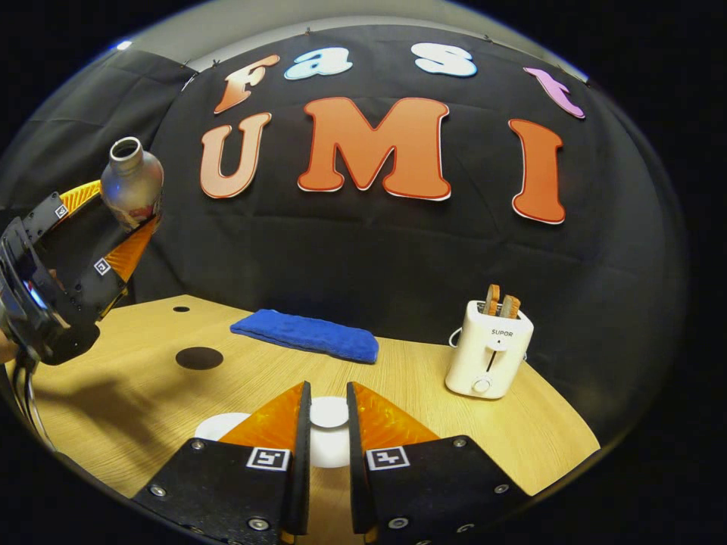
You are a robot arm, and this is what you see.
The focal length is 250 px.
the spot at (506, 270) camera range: 47.5 centimeters.
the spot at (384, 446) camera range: 7.5 centimeters.
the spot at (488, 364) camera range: 30.7 centimeters.
